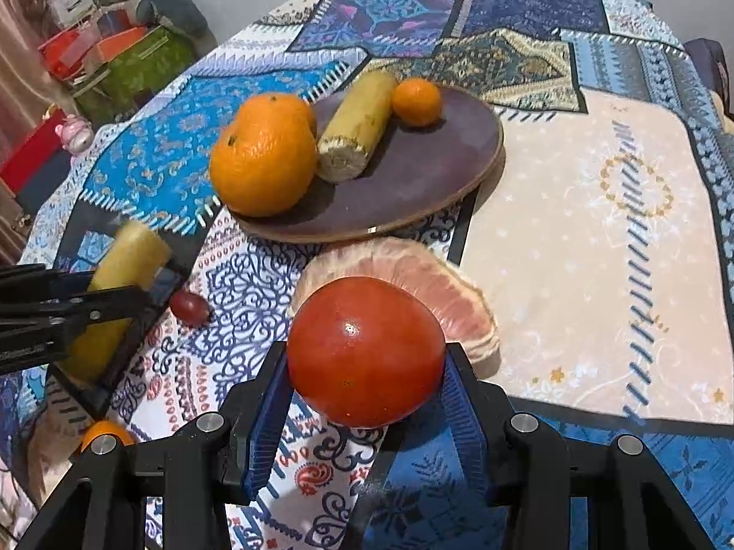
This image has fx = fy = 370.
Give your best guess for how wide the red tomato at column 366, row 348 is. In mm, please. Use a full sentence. To grasp the red tomato at column 366, row 348, the gripper must open about 45 mm.
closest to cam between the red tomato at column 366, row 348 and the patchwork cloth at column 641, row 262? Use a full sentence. Of the red tomato at column 366, row 348 and the patchwork cloth at column 641, row 262, the lower depth value goes to the red tomato.
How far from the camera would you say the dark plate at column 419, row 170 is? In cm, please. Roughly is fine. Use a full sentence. Along the camera's viewing axis, the dark plate at column 419, row 170 is 23 cm out.
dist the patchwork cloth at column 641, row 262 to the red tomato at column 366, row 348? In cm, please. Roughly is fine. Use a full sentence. Measured in 3D, the distance from the patchwork cloth at column 641, row 262 to the red tomato at column 366, row 348 is 16 cm.
